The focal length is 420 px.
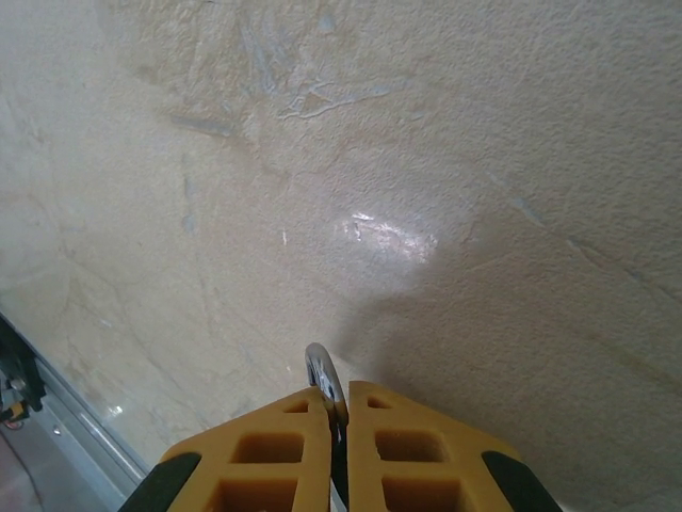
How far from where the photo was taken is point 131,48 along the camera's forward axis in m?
0.113

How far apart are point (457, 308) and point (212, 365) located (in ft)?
0.336

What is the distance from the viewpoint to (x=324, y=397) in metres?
0.084

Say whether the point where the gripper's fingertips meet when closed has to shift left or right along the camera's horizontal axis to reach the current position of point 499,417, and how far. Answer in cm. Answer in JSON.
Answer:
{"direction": "right", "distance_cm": 3.0}

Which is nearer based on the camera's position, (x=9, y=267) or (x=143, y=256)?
(x=143, y=256)

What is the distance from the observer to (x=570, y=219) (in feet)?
0.204

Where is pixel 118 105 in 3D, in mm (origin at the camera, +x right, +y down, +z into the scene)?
(-69, -46, 127)

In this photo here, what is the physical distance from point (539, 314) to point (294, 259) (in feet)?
0.185

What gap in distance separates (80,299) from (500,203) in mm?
220

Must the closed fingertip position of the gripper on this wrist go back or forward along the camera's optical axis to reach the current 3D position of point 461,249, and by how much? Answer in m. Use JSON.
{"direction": "back", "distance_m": 0.019}

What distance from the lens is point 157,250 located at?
144 mm

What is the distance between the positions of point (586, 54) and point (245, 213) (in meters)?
0.080

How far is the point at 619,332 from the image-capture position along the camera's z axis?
2.50 inches

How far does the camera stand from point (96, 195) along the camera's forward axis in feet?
0.522

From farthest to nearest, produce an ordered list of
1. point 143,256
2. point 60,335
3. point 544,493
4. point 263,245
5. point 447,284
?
point 60,335 > point 143,256 > point 263,245 > point 447,284 > point 544,493

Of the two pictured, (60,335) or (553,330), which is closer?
(553,330)

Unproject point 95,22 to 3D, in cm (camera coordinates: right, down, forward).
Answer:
(-7.2, -6.7, 11.9)

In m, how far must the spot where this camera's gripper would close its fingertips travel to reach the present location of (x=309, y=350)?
0.016

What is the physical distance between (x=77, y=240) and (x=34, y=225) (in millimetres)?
52

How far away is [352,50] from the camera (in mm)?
74

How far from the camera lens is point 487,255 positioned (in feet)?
0.237

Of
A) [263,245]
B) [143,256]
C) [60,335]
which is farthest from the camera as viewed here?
[60,335]

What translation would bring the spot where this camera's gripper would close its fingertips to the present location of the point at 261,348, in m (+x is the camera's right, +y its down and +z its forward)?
(-0.026, -0.007, 0.032)

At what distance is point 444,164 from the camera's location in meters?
0.071

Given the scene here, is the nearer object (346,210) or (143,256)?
(346,210)

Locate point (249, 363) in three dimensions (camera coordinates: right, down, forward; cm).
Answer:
(-3.0, 3.5, 13.3)

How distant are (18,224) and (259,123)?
0.713ft
